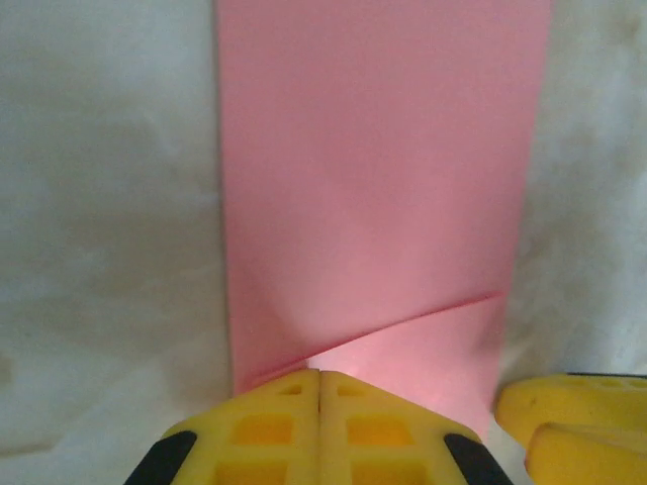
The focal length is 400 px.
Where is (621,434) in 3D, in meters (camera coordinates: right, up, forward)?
(0.077, -0.048, 0.099)

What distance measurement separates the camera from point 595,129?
142mm

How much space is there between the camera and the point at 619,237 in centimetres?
17.3

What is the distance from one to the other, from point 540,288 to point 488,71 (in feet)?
0.275

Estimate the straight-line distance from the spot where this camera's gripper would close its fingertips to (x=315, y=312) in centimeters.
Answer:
1.8

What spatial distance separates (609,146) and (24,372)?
0.191m

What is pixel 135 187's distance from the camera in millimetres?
69

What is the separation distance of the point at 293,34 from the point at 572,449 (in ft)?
0.386

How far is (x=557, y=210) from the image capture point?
0.141m

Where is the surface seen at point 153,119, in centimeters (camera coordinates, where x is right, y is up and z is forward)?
(-2.8, 2.2, 6.8)

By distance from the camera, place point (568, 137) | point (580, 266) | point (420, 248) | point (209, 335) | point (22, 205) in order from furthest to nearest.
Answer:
point (580, 266), point (568, 137), point (420, 248), point (209, 335), point (22, 205)

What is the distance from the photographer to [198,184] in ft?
0.244

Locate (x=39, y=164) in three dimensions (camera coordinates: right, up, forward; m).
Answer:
(-0.043, 0.013, 0.061)

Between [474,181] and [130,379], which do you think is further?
[474,181]

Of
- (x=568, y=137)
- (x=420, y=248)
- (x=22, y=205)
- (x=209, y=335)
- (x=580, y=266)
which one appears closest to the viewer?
(x=22, y=205)

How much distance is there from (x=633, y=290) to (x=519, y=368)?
9.1cm

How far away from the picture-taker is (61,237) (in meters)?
0.065

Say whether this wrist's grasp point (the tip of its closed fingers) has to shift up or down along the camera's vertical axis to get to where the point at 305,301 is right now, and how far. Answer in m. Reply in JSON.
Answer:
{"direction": "up", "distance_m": 0.021}

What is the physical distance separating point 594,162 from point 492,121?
6.4 cm

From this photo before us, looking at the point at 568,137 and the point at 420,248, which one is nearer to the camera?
the point at 420,248

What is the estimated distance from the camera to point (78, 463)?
75mm

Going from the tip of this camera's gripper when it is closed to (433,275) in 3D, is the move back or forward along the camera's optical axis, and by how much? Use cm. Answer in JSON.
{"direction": "forward", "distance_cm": 2.1}

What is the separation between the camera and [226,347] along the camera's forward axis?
8.5 cm

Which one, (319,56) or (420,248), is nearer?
(319,56)

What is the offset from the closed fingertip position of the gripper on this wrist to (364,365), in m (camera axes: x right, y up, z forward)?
(0.012, 0.002, 0.015)

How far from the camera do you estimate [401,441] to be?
0.230ft

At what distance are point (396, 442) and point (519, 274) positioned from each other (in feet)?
0.297
